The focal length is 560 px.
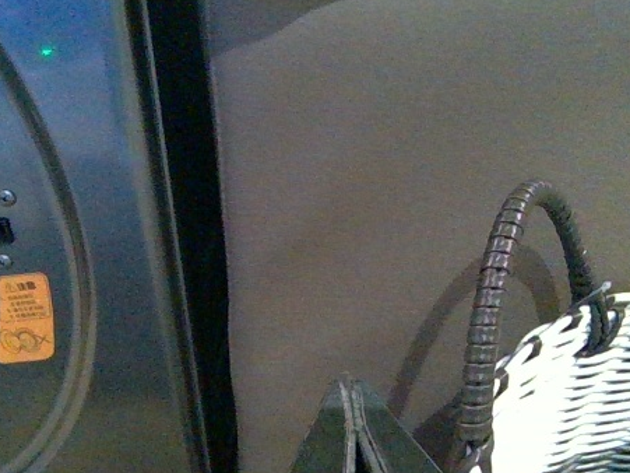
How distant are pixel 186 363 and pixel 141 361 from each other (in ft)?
0.093

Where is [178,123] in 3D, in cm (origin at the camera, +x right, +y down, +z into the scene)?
(-7.2, -5.9, 29.4)

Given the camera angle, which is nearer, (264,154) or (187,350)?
(264,154)

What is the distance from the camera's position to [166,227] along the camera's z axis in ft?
0.997

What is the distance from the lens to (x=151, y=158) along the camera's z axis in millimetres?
281

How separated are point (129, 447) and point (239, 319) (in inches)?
4.74

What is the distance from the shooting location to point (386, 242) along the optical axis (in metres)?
0.322

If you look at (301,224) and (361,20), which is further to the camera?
(301,224)

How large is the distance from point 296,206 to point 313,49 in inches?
3.27

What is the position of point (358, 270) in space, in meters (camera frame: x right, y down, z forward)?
(0.025, 0.020, 0.330)

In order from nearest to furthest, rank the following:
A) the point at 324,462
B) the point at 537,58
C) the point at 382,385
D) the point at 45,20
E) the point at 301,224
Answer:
the point at 324,462, the point at 45,20, the point at 537,58, the point at 301,224, the point at 382,385

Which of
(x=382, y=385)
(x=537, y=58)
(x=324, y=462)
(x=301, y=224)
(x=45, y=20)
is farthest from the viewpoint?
(x=382, y=385)

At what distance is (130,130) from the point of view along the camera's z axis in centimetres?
27.0

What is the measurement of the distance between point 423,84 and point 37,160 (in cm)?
19.7

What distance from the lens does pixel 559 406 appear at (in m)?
0.328

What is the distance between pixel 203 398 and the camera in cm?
36.9

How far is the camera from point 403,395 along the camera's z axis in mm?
371

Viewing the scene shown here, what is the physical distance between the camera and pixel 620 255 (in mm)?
327

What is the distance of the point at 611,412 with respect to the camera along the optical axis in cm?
35.9

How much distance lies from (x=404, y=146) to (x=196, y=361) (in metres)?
0.188

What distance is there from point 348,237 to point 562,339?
0.124 m

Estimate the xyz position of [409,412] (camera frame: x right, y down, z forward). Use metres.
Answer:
(0.065, 0.120, 0.377)

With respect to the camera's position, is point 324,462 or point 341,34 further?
point 341,34
